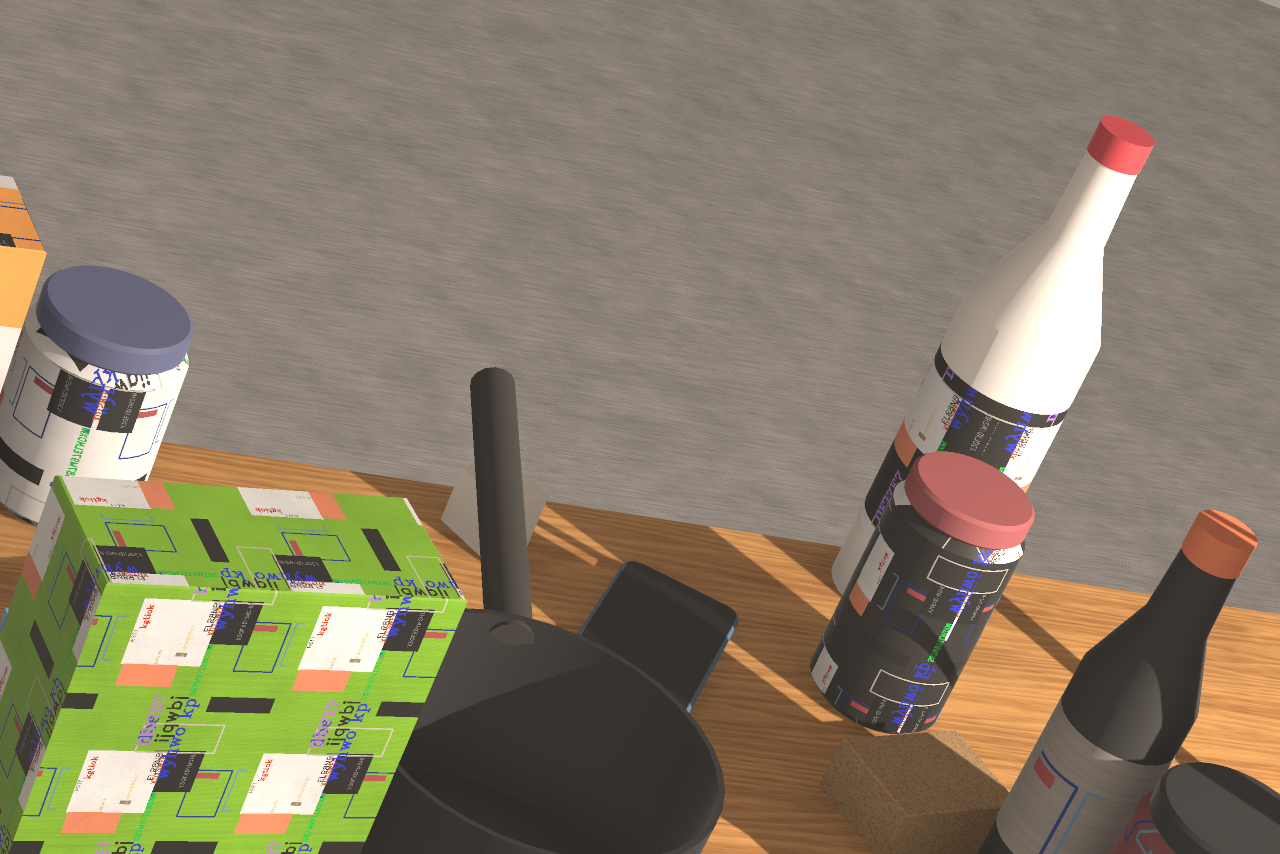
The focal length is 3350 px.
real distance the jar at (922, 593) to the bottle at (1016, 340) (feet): 0.5
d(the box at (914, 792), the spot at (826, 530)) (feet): 5.1
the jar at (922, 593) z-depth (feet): 5.5
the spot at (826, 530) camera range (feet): 10.4
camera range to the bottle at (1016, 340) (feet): 5.7
